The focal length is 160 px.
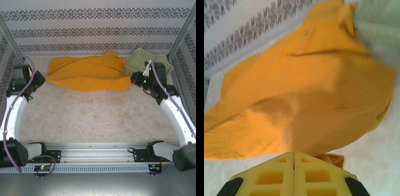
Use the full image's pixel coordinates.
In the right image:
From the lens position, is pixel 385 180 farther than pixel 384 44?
No

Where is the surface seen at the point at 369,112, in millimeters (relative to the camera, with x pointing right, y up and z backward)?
(113, -25, -273)

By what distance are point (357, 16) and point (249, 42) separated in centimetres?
43.6

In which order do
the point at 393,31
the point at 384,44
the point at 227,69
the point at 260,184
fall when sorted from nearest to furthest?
the point at 260,184 < the point at 393,31 < the point at 384,44 < the point at 227,69

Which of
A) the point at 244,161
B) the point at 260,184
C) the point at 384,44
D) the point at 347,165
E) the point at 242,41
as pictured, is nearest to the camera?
the point at 260,184

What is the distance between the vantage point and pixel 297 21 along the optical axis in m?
0.536

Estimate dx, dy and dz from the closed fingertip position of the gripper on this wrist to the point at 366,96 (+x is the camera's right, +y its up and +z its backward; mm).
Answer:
(125, 38, -213)

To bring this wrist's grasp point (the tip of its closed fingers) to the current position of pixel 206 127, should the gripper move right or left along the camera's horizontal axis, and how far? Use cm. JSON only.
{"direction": "left", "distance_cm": 23.6}

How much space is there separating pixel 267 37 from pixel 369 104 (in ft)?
1.499

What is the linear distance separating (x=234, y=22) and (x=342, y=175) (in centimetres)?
59.8

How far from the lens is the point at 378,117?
299 mm

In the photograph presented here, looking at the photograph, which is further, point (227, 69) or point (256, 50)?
point (227, 69)

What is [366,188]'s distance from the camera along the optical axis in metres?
0.291

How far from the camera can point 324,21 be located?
0.387m

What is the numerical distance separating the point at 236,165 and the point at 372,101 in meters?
0.448

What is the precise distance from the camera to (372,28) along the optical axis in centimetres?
30.0

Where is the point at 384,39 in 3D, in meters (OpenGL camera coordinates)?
(0.158, 0.113, -0.319)

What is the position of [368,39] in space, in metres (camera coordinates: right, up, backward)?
(0.146, 0.128, -0.360)

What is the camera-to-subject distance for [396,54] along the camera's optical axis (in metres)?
0.334

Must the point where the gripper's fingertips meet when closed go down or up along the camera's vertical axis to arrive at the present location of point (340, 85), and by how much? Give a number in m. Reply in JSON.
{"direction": "up", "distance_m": 0.062}

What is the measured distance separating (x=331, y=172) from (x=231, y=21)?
1.950ft

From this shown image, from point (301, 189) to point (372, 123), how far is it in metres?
0.241

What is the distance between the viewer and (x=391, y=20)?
36.1 centimetres

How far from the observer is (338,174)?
6.7cm

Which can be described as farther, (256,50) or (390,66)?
(256,50)

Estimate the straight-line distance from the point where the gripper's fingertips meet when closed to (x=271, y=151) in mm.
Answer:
313

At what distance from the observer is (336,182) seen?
0.061 m
